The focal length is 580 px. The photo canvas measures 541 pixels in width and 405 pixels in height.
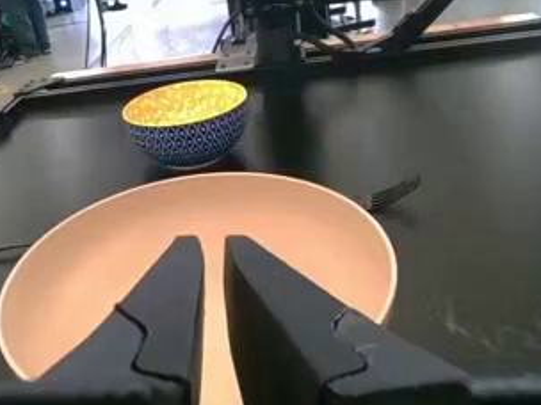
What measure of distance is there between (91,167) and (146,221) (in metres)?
0.196

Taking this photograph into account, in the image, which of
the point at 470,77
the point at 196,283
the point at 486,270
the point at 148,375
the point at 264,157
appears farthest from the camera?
the point at 470,77

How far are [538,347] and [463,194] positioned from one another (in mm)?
160

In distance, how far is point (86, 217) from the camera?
1.257ft

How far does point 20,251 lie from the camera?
44.8 centimetres

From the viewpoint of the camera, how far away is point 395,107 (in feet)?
2.055

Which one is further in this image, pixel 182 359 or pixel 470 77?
pixel 470 77

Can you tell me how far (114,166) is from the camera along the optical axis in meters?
0.576

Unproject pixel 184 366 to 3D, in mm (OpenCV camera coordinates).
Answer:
(-9, 18, 63)

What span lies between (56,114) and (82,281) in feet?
1.509

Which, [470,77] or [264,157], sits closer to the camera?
[264,157]

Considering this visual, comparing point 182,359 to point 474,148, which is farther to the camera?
point 474,148

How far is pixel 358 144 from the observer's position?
1.835 feet

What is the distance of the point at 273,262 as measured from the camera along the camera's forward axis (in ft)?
0.311

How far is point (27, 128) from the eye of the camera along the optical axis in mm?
707

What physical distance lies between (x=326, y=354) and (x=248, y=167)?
1.564 ft

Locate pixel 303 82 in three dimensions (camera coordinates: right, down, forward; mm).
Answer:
(38, -150, 730)

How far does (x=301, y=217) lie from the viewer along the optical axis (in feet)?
1.319

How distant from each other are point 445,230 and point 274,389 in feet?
1.205

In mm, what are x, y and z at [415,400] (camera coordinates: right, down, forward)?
(10, 14, 46)

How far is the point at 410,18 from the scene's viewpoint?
757 millimetres

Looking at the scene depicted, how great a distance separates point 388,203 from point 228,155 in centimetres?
17.4

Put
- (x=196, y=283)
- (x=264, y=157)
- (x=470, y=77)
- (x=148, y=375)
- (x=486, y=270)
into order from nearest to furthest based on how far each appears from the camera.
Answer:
(x=148, y=375) < (x=196, y=283) < (x=486, y=270) < (x=264, y=157) < (x=470, y=77)
